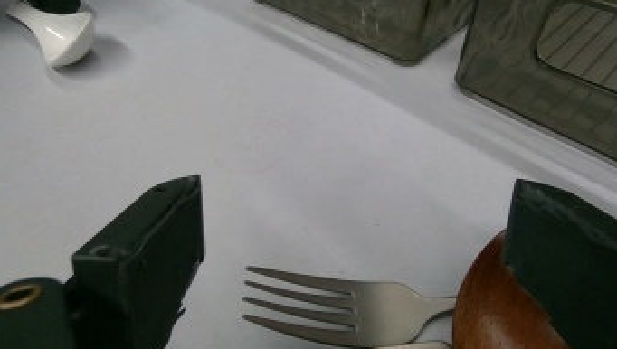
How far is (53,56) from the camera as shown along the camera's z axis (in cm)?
24.6

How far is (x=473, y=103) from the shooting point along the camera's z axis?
0.204m

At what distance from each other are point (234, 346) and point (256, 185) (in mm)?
70

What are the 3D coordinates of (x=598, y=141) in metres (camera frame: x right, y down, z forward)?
(0.128, -0.014, 0.171)

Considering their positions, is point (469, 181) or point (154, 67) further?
point (154, 67)

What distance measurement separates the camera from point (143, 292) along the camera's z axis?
2.49 inches

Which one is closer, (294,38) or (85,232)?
(85,232)

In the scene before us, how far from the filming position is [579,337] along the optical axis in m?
0.070

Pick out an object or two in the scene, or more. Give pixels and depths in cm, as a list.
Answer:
- fork [330,310]: 14.0 cm
- wooden spoon [511,335]: 10.8 cm

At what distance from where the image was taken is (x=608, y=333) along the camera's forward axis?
0.209 feet

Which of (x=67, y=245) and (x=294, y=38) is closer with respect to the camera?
(x=67, y=245)

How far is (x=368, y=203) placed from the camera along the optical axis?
6.62 inches

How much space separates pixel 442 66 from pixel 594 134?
0.287 feet

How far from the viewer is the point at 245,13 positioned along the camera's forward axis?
28.7cm

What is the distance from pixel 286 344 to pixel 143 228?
8.5 centimetres

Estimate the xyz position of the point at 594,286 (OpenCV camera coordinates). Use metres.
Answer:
(0.050, 0.019, 0.067)

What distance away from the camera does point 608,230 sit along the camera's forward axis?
0.221 feet

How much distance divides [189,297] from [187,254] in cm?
7.6
